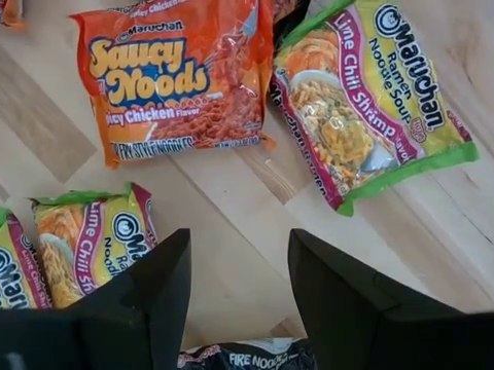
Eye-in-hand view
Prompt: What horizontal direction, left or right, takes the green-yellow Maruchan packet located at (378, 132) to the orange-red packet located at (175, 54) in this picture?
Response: Left.

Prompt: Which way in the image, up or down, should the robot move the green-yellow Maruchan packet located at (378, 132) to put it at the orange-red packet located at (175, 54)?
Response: Up.

